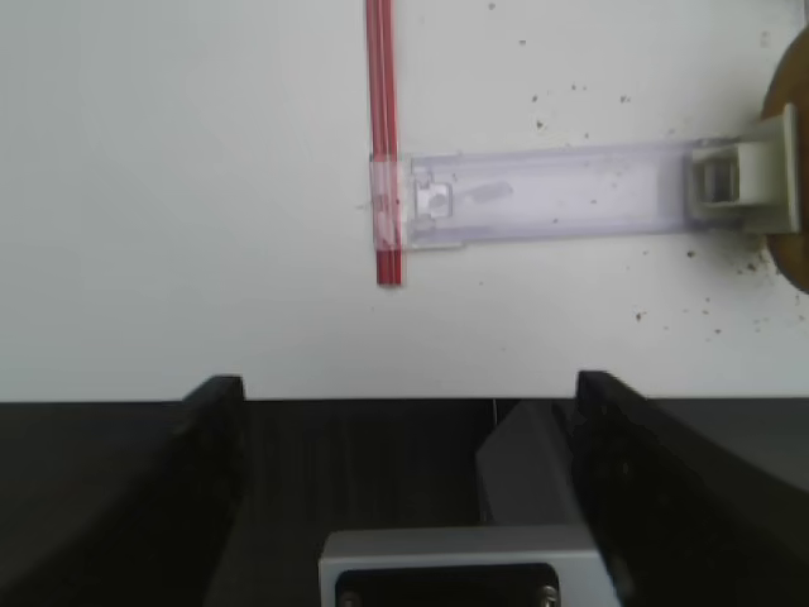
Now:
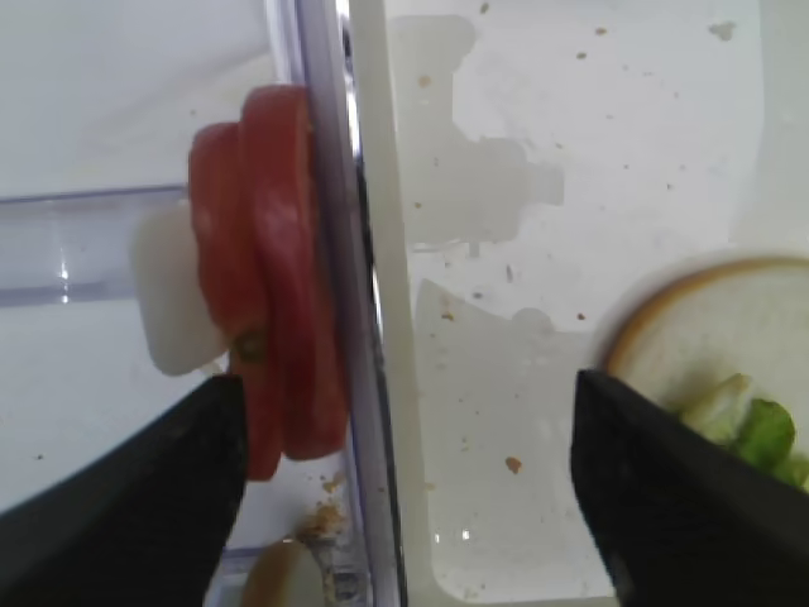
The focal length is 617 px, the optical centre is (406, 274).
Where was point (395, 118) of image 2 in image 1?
out of view
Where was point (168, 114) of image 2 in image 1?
out of view
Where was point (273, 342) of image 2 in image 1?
out of view
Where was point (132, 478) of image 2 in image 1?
on the gripper
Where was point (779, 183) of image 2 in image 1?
out of view
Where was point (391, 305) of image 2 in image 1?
out of view
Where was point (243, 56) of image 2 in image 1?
out of view
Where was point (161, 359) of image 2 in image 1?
out of view
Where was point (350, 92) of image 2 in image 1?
out of view
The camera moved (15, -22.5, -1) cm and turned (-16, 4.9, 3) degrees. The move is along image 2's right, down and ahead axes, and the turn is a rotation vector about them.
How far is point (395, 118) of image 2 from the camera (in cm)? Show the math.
Same point in image 1: out of view, so can't triangulate
Depth ≈ 18.0 cm
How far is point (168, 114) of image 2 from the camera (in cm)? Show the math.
Same point in image 1: out of view, so can't triangulate
Depth ≈ 18.1 cm
